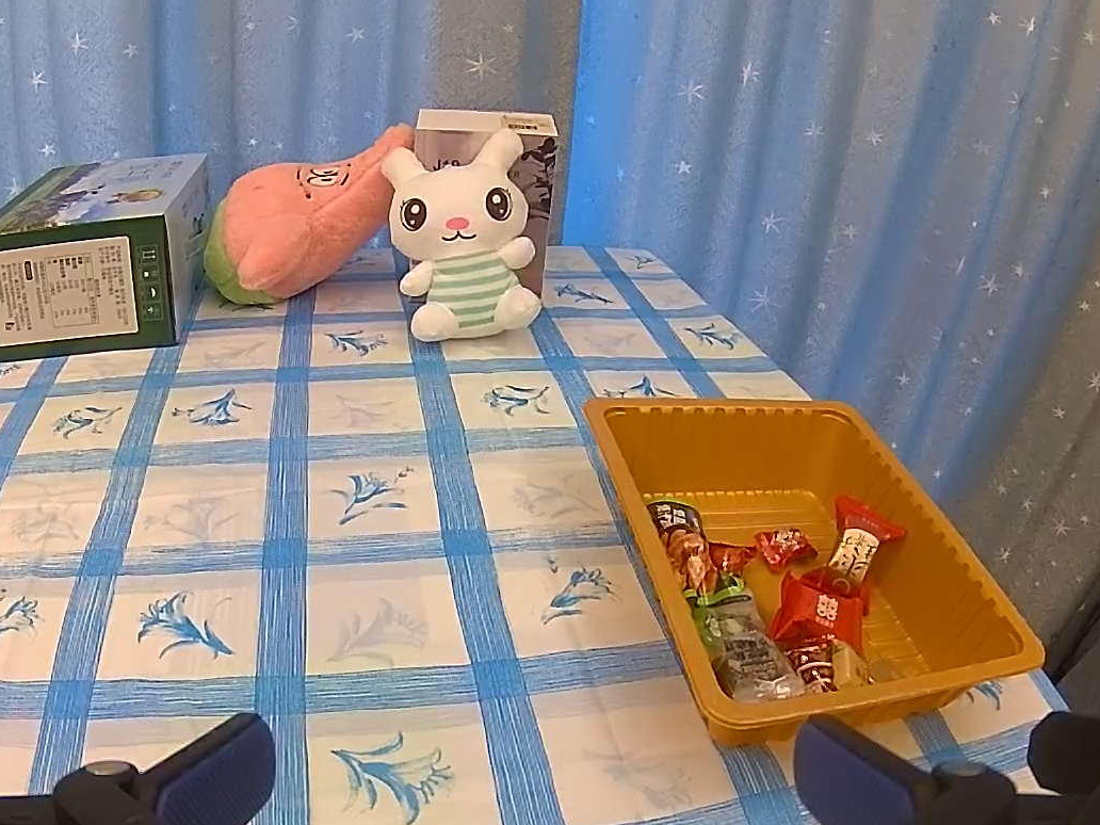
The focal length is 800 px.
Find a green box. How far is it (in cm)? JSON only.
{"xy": [91, 260], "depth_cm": 60.2}
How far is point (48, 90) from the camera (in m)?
0.805
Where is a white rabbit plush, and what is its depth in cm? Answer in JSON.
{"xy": [458, 222], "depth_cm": 66.0}
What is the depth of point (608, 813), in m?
0.368
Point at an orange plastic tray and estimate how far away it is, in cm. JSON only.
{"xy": [755, 467], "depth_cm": 57.8}
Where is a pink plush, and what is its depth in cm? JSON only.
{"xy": [292, 222], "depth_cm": 69.8}
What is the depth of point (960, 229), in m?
0.958
